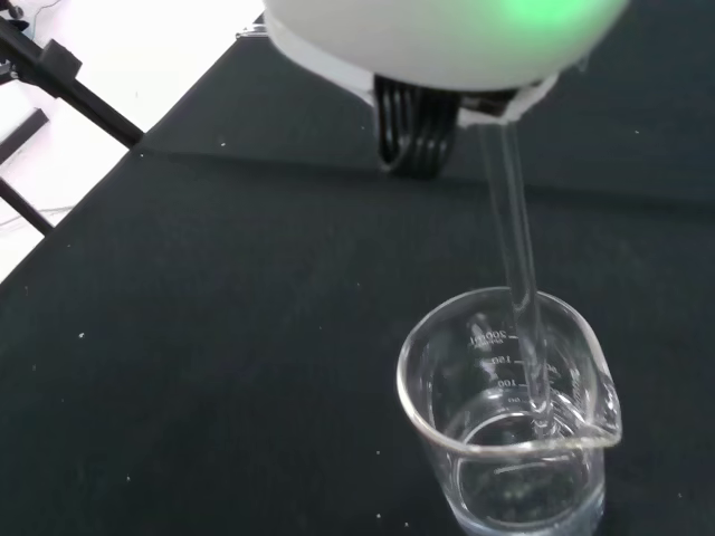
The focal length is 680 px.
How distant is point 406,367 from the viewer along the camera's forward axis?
0.237 meters

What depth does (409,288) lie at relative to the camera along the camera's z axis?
390 millimetres

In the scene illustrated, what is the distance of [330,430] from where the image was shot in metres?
0.341

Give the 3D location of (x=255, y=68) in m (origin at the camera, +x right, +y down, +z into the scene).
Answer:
(-0.095, -0.181, 0.617)

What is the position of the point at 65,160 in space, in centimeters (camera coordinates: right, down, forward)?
(-89.3, -33.0, 208.2)

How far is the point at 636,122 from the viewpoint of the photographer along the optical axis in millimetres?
430

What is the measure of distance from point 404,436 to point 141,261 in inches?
9.54

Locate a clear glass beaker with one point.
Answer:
[508,418]

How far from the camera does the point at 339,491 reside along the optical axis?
0.318m

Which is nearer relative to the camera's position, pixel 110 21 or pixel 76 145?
pixel 76 145

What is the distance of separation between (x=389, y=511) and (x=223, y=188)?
0.286 meters

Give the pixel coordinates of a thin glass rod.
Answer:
[518,290]

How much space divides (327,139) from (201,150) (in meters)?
0.110

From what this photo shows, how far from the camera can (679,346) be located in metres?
0.320

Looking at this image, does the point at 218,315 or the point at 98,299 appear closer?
the point at 218,315

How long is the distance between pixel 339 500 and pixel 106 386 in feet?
0.556

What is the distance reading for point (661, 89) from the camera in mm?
444

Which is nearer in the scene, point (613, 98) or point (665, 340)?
point (665, 340)

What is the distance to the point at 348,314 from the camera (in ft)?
1.279
